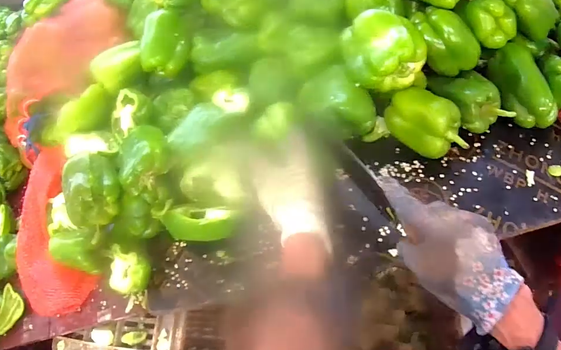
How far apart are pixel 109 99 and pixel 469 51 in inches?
22.35

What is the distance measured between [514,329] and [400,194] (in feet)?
0.821

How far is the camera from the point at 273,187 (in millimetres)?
441

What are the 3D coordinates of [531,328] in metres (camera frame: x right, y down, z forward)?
(0.205, 0.113, 0.219)

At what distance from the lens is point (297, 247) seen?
354 millimetres

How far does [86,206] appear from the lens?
42.5 cm

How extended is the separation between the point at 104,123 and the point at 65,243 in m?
0.214

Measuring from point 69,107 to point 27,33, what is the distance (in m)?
0.274

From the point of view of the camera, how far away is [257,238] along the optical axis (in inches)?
17.65

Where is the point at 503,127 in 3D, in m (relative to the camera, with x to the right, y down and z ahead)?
(0.335, -0.087, 0.471)

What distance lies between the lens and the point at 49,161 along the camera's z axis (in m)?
0.575

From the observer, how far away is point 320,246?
13.86 inches

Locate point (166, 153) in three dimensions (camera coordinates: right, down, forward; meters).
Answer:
(-0.149, -0.031, 0.461)

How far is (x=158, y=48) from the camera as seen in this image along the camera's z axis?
21.28 inches

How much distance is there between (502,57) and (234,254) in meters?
0.493

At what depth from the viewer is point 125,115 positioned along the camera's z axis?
53.5cm

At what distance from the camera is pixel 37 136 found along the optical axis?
654 mm

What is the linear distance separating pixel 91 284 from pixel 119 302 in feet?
0.212
